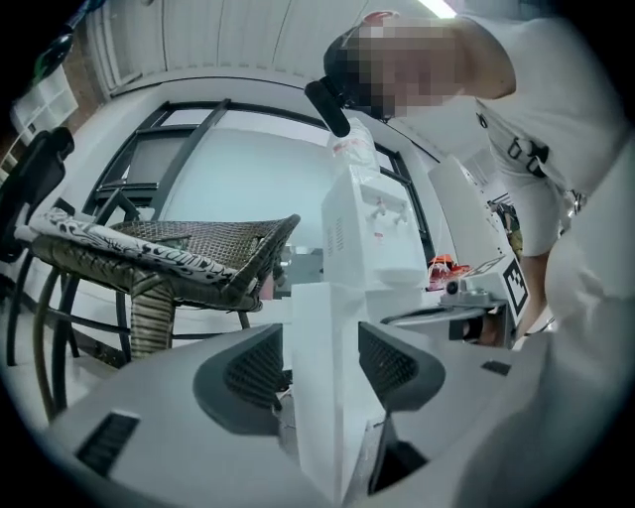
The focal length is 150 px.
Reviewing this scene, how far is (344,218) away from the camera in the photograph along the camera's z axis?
18.86 inches

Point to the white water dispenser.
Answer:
[369, 223]

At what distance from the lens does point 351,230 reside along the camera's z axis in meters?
0.434

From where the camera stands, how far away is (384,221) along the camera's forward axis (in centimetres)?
48.9

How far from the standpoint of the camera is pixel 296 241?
1.049m

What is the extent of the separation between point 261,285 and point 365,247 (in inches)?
10.78

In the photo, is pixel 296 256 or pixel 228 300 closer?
pixel 228 300

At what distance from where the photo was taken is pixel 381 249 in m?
0.443

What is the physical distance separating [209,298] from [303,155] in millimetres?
1568

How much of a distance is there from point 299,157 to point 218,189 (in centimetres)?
78.9

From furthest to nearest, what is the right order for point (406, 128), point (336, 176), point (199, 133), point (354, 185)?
point (406, 128), point (199, 133), point (336, 176), point (354, 185)

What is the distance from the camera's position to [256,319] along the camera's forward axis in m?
0.547

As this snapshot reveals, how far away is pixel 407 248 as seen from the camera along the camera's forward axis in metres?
0.491

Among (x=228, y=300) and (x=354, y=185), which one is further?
(x=354, y=185)

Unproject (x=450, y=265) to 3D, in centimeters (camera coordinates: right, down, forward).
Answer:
(127.7, 12.1, 119.1)

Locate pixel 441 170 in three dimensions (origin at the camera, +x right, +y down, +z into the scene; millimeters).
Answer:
(1448, -998, 1371)

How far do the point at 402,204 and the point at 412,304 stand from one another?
0.372 metres

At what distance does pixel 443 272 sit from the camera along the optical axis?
1.133m
